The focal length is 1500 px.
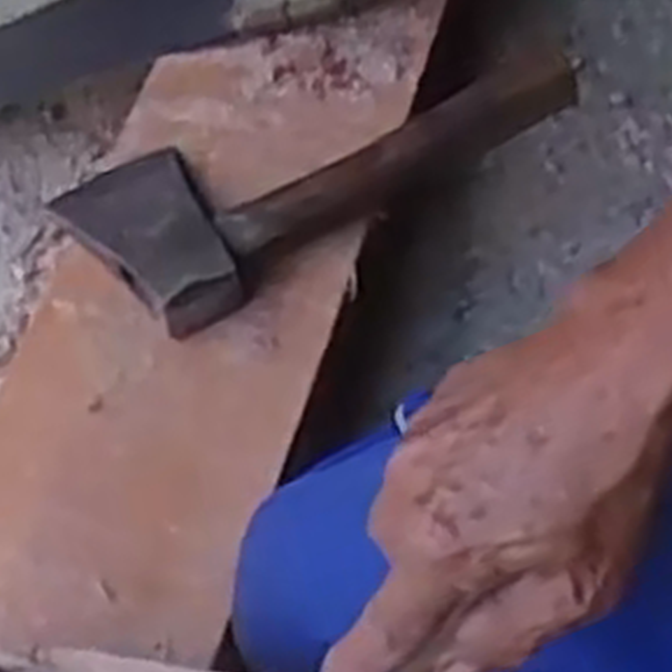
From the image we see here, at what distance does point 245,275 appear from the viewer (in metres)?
0.780

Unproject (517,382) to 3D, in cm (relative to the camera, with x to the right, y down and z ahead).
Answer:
(5.8, 1.5, 48.4)

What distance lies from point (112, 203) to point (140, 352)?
0.086 meters

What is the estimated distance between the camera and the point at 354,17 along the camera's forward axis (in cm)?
88.7

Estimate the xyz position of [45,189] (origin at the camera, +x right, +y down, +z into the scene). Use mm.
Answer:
(-177, -89, 905)

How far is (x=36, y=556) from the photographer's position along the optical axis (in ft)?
2.318

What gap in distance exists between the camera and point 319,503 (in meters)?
0.678

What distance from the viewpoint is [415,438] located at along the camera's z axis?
494 mm

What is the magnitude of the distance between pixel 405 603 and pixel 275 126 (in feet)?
1.379

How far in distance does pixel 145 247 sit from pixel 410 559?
0.338m

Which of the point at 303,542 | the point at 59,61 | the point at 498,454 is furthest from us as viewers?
the point at 59,61

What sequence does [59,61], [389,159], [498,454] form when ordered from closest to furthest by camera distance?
1. [498,454]
2. [389,159]
3. [59,61]

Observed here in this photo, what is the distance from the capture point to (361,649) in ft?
1.668

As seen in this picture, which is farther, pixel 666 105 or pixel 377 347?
pixel 666 105

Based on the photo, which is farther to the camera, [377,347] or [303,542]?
[377,347]

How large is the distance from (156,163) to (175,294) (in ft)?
0.342

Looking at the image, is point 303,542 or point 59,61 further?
point 59,61

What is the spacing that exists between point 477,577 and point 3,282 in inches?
18.47

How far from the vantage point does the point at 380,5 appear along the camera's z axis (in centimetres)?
89.0

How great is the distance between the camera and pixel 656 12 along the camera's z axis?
3.281 feet

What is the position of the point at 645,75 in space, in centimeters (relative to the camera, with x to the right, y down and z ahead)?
(19.9, -16.8, 96.6)

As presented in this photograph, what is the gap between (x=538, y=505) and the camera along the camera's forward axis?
0.462 meters

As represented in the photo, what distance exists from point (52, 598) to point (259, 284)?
19.6cm
